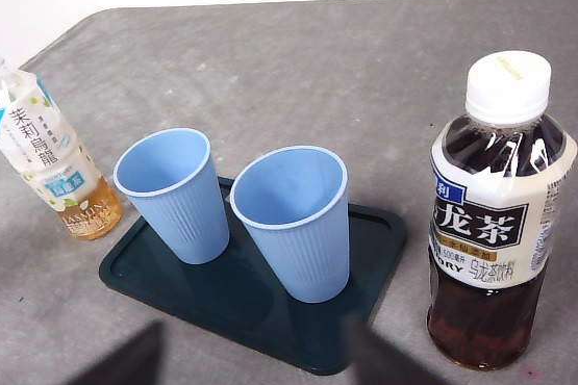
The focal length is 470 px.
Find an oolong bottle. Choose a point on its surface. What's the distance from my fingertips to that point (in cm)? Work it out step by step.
Where the fingertips would meet: at (256, 332), depth: about 12.3 cm
Oolong bottle: at (495, 211), depth: about 21.0 cm
Forward = object depth - fingertip depth = 21.0 - 12.3 = 8.7 cm
Right of the fingertips: about 10.7 cm
Down from the fingertips: about -3.3 cm
Distance = sqrt(forward^2 + right^2 + down^2) = sqrt(8.7^2 + 10.7^2 + (-3.3)^2) = 14.2 cm
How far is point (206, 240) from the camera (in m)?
0.413
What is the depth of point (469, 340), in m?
0.300
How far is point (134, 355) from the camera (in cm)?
10.0
